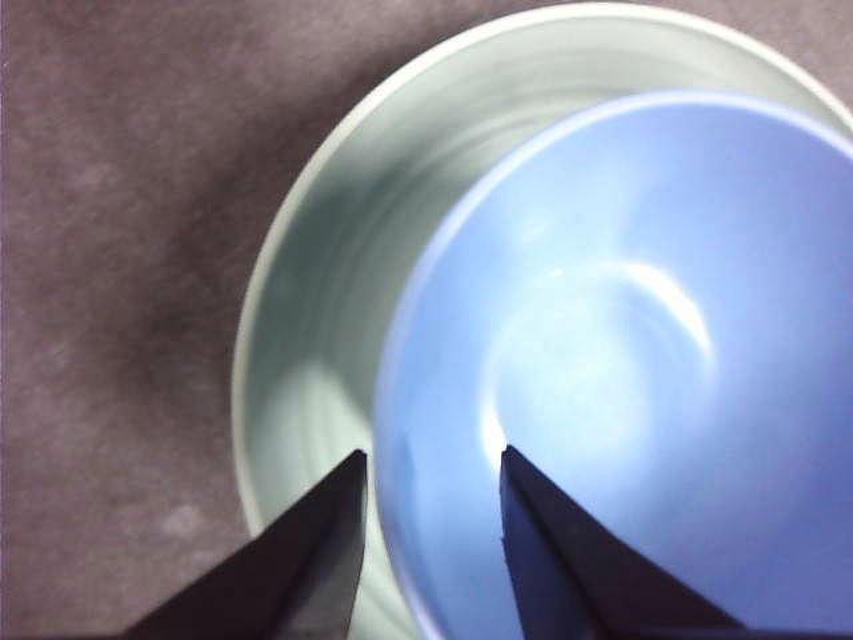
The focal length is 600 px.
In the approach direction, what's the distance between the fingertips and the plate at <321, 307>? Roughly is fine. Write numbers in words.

Four centimetres.

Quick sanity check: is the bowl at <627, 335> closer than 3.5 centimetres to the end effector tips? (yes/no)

No.

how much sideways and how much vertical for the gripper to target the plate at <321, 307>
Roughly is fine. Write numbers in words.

Left by three centimetres; up by two centimetres.

